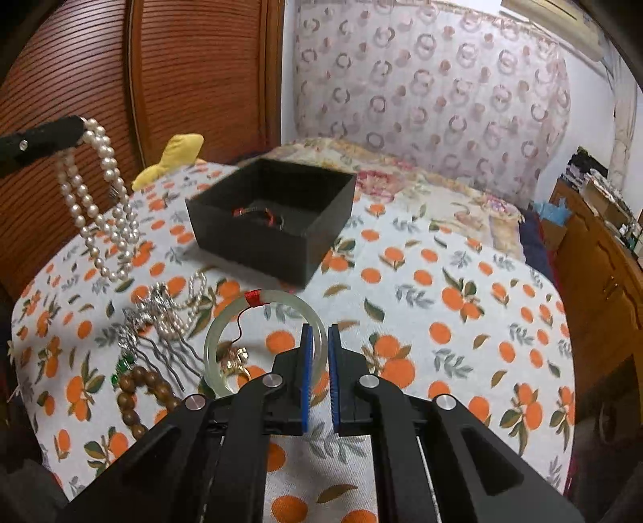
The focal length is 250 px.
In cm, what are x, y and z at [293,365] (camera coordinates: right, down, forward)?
(-1.0, 3.7, 9.2)

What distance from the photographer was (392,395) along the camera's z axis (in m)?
0.07

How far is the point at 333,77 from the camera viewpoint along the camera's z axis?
5.215ft

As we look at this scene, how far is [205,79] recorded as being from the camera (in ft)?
2.31

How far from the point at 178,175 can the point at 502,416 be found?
0.57 metres

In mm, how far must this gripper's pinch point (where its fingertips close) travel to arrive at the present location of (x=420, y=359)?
91

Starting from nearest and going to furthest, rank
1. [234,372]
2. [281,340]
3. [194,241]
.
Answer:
1. [234,372]
2. [281,340]
3. [194,241]

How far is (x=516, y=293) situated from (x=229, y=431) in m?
0.30

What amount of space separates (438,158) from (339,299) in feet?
6.54

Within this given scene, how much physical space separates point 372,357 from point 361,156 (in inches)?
51.37

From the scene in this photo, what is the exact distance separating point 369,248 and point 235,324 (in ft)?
0.51

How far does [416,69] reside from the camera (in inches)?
50.73

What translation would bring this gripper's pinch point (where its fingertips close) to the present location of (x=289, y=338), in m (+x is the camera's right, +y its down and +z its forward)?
(-0.023, 0.013, 0.050)

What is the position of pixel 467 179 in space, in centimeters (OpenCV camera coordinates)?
(121.3, -76.0, 167.0)

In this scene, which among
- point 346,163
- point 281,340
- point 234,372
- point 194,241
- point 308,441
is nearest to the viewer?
point 308,441

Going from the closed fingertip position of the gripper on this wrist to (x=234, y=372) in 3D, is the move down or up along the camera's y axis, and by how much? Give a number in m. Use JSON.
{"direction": "down", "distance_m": 0.034}

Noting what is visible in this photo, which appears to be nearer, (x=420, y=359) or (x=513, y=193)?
(x=420, y=359)

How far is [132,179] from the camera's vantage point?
0.67 m

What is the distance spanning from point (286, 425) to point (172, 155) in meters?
0.67

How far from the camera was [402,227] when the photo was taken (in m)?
0.29

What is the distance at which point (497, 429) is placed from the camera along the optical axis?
12.1 cm

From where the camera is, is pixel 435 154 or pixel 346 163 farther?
pixel 435 154

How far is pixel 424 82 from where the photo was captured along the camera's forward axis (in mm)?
1337

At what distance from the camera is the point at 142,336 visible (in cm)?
16.5

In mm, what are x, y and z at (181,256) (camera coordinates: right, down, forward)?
(-148, -17, 235)

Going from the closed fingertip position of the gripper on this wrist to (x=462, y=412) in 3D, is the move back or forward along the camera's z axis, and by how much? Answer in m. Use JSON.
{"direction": "back", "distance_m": 0.071}

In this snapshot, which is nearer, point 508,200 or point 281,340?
point 281,340
